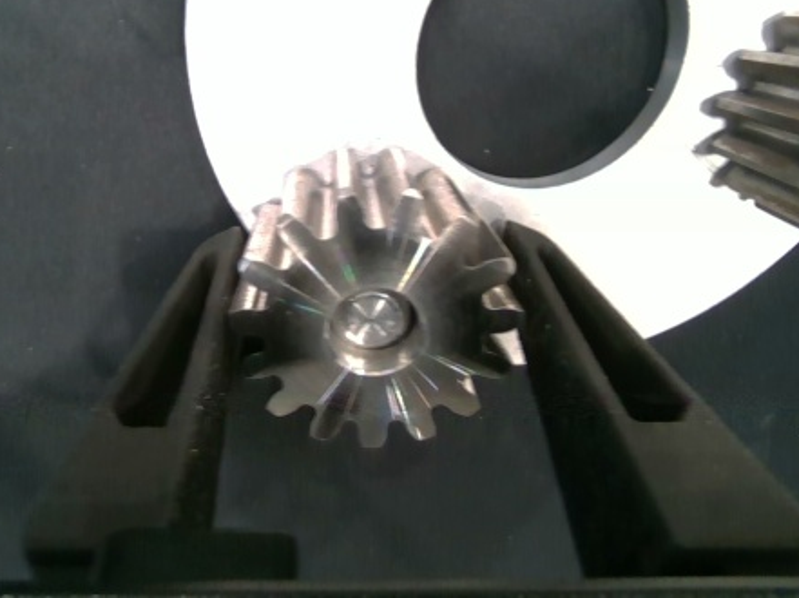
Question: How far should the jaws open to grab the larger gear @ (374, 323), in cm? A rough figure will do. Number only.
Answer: 4

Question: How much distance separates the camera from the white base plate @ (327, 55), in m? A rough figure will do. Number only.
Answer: 0.11

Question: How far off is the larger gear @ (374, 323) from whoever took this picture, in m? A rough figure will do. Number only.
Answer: 0.10

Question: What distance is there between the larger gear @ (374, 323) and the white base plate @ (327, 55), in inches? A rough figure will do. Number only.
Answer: 2

